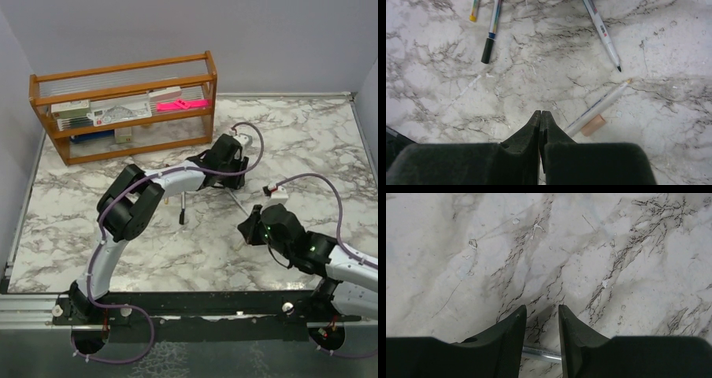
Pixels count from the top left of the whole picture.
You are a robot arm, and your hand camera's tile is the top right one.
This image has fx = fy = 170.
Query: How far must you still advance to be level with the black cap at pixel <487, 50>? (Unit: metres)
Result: 0.149
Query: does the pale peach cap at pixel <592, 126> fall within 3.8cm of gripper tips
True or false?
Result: False.
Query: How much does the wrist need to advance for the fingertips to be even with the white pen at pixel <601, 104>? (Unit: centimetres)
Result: 3.9
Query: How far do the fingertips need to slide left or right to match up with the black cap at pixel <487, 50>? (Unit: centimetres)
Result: 9.5 to the left
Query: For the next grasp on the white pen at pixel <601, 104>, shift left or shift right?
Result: right
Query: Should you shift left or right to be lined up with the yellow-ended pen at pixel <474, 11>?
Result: left
